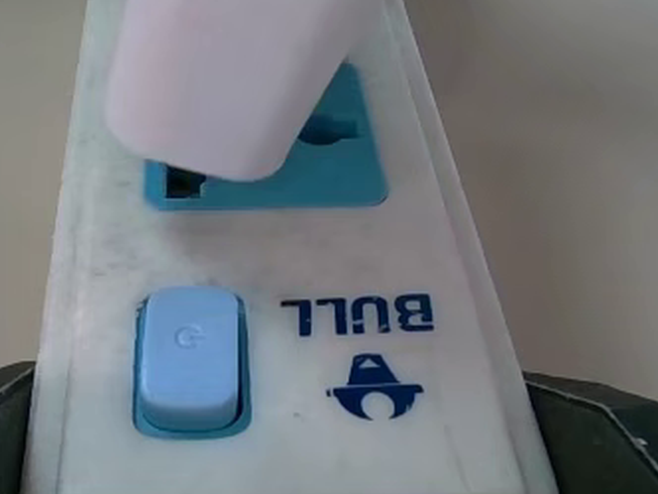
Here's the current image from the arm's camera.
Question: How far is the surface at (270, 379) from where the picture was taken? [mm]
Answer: 85

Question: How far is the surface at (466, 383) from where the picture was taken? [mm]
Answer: 87

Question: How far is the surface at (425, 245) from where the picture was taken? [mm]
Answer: 100

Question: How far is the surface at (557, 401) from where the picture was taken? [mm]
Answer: 86

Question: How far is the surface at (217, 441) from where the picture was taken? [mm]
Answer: 79

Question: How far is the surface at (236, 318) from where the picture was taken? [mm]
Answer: 86

